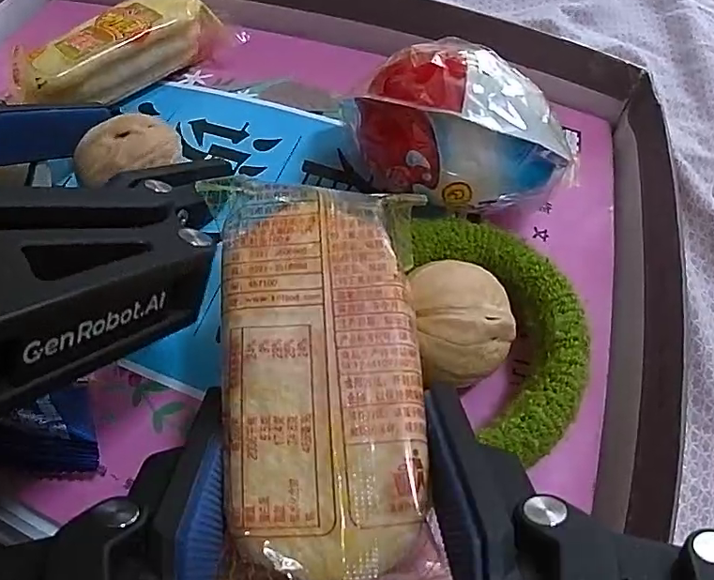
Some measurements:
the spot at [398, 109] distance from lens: 0.157 m
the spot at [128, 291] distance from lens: 0.094 m
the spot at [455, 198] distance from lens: 0.167 m
